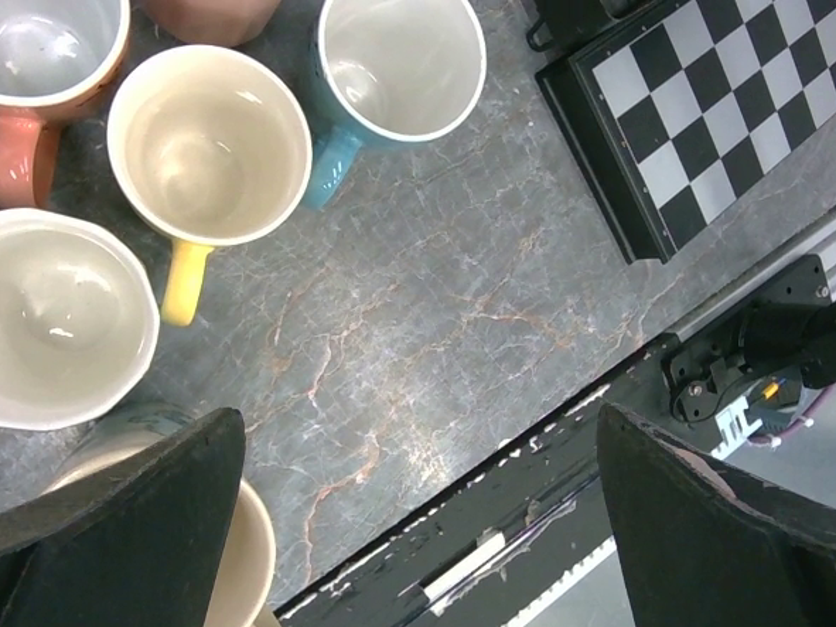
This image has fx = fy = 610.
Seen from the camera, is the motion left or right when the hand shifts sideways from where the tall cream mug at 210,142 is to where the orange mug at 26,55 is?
Left
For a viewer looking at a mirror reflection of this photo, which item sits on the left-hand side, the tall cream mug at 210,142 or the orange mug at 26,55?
The tall cream mug
